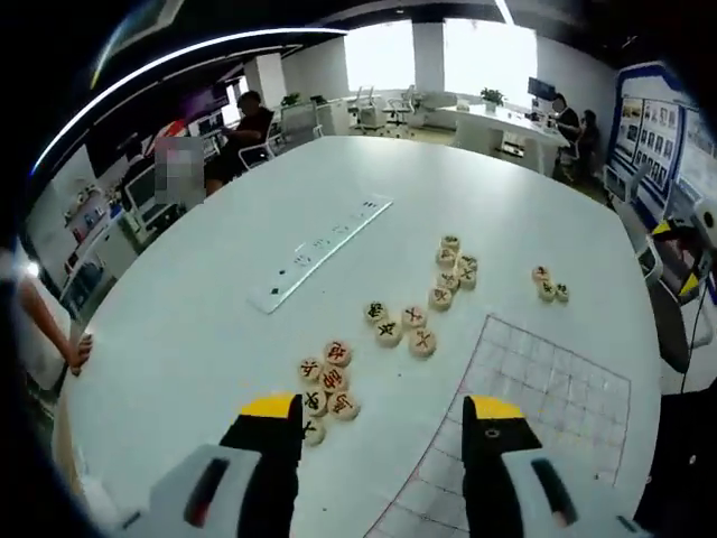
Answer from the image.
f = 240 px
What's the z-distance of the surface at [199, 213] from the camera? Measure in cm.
Approx. 51.1 cm.
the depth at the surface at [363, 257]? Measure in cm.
Approx. 32.0 cm.
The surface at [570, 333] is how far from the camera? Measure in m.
Approx. 0.214 m.
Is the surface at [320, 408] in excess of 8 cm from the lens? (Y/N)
Y.
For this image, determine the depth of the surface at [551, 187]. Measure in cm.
Approx. 46.6 cm.
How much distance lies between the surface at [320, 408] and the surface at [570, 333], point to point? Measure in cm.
Approx. 29.4 cm.
